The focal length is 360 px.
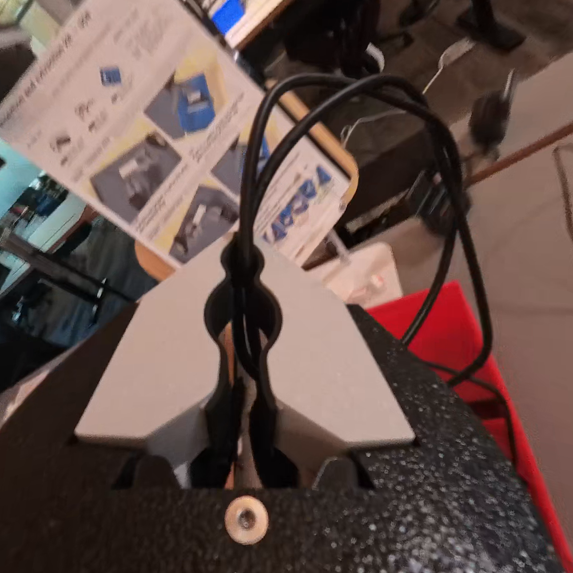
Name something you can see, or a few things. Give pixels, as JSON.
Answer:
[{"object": "thin black usb cable", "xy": [448, 168]}]

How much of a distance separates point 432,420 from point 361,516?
1.04 inches

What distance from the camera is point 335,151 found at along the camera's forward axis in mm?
577

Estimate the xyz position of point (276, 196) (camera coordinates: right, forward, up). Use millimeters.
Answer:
(-20, 556, 144)

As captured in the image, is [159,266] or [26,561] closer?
[26,561]

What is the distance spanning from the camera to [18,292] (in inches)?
104.63

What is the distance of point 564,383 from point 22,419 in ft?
1.823

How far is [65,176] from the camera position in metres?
0.435

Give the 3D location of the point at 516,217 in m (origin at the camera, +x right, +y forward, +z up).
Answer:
(0.347, 0.600, 0.112)

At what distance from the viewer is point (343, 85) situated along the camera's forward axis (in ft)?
0.465

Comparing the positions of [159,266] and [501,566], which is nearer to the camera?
[501,566]

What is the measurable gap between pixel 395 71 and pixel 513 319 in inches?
88.19

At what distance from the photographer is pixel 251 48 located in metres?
1.566

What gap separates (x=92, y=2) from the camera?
39.7cm

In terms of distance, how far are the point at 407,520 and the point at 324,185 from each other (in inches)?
22.23

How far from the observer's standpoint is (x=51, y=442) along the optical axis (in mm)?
59

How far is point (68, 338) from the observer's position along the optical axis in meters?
3.319
